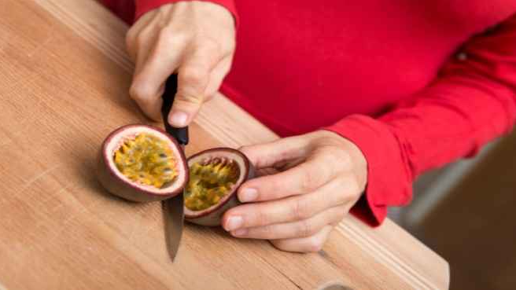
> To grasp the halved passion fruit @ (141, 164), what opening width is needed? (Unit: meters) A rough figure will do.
0.06 meters
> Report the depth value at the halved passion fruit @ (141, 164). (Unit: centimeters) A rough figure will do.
74 centimeters
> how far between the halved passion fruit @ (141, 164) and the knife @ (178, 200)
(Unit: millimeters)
46 millimeters
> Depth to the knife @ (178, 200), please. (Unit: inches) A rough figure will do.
28 inches
